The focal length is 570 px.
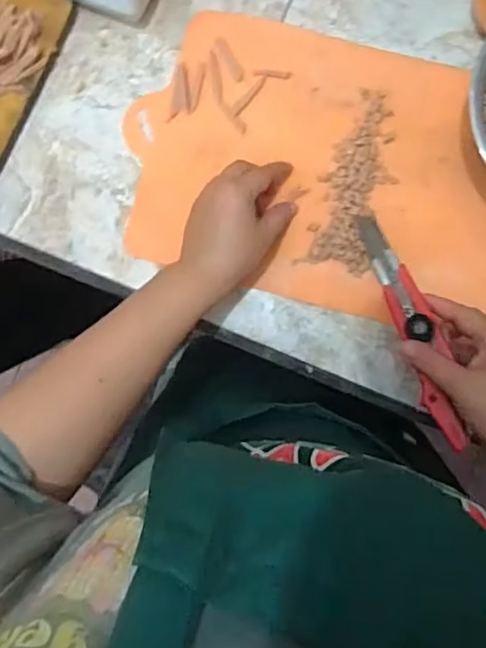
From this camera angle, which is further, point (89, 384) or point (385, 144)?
point (385, 144)

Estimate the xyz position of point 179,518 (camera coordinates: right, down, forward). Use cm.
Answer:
(-2.5, 7.6, 26.5)

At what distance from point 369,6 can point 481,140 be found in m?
0.189

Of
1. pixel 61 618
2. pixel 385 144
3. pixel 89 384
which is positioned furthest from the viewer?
pixel 385 144

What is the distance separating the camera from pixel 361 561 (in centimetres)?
27.2

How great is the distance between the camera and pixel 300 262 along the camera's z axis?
19.79 inches

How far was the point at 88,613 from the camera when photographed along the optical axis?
0.228m

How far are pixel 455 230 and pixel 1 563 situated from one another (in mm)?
392

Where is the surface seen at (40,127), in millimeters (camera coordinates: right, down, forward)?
(-189, -188, 523)

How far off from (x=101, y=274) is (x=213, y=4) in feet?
0.897

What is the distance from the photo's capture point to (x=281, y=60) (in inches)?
19.05

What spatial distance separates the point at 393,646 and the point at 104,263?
0.370 m

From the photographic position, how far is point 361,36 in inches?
19.00

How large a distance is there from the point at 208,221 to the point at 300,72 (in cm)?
17.2

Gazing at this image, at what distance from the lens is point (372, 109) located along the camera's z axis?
482 mm

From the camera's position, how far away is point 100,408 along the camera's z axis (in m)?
0.391

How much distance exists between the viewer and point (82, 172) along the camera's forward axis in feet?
1.707

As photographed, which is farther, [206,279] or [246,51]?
[246,51]

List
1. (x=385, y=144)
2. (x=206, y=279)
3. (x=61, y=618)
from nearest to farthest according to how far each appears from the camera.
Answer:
1. (x=61, y=618)
2. (x=206, y=279)
3. (x=385, y=144)

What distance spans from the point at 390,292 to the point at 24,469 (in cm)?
27.6

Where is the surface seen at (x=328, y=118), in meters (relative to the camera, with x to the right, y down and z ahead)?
(0.078, -0.189, 0.489)

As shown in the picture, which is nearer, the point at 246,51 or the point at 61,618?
the point at 61,618

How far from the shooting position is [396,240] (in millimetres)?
497
